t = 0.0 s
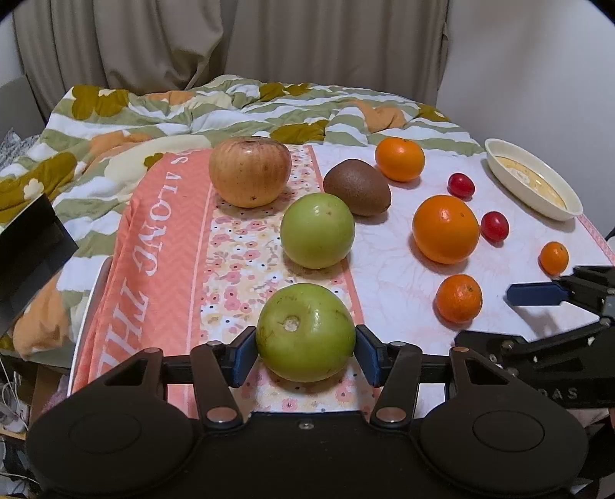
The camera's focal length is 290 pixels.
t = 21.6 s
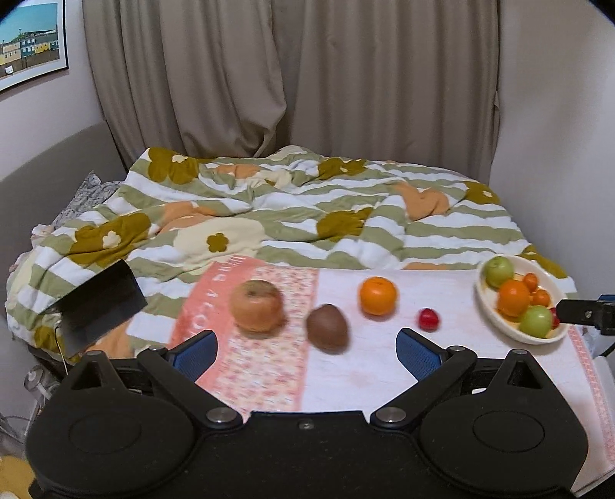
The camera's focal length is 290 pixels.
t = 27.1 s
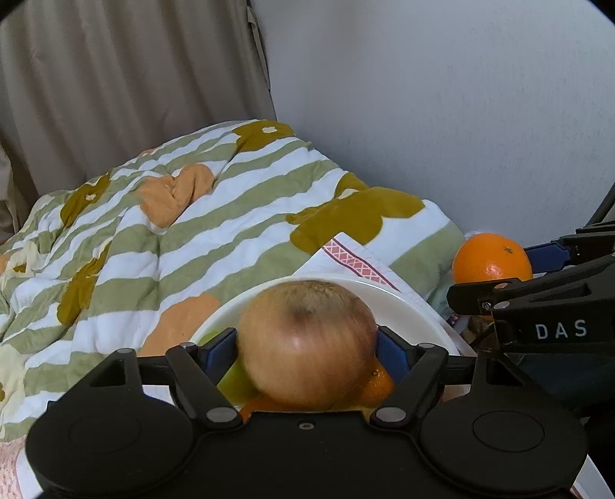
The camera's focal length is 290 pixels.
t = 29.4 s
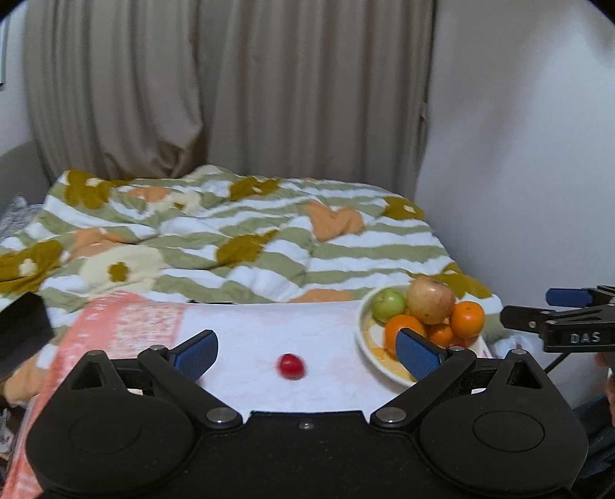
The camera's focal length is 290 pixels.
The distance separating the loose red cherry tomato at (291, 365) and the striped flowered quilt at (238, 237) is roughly 625 mm.
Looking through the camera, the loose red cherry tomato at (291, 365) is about 339 mm away.
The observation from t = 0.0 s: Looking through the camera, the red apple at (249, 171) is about 213 mm away.
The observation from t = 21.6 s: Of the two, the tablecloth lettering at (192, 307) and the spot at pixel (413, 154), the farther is the spot at pixel (413, 154).
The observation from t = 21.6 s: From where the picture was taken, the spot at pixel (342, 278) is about 464 mm away.
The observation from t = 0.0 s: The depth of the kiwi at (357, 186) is 237 mm.
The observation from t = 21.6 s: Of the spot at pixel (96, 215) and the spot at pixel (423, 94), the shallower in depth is the spot at pixel (96, 215).
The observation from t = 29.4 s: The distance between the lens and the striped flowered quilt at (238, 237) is 891 mm.
